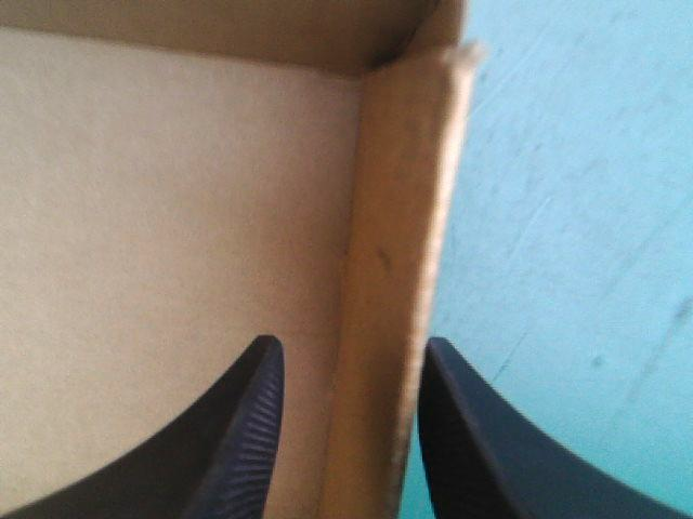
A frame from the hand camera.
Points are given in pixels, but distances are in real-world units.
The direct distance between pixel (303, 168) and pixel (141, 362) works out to 95 mm.
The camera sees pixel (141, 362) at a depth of 201 mm.
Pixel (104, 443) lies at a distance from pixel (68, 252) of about 76 mm.
